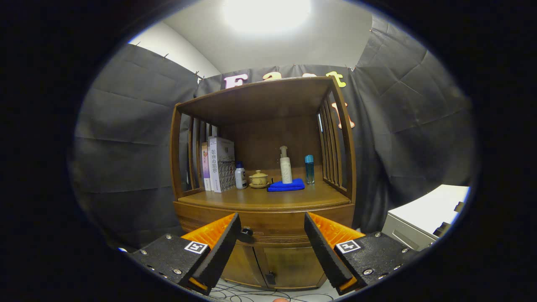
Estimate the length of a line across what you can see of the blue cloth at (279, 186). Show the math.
Physical size ≈ 14.1 cm
Edges: (266, 189), (303, 183)
Apparent size = √((303 - 266)² + (189 - 183)²) = 37 px
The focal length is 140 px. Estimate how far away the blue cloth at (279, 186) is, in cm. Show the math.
Depth = focal length · physical size / apparent size = 140 · 14.1 / 37 = 53.4 cm
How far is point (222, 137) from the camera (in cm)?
73.5
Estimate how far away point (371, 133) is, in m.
0.985
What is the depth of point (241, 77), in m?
1.377
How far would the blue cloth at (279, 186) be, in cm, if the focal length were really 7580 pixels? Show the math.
Depth = focal length · physical size / apparent size = 7580 · 14.1 / 37 = 2888.6 cm
